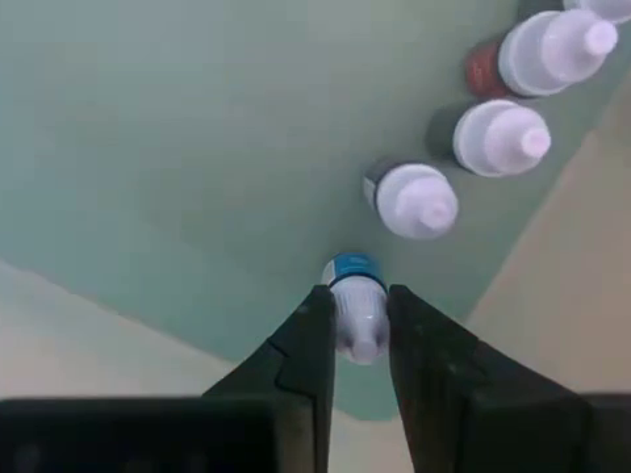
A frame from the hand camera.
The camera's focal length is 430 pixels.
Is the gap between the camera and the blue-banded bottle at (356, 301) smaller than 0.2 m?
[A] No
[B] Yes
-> [B] Yes
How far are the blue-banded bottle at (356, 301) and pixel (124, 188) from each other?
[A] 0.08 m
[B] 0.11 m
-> [A] 0.08 m
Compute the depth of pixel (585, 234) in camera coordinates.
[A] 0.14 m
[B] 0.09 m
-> [A] 0.14 m
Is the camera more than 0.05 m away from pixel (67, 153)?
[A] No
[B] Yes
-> [B] Yes
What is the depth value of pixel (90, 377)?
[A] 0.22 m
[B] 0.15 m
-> [B] 0.15 m
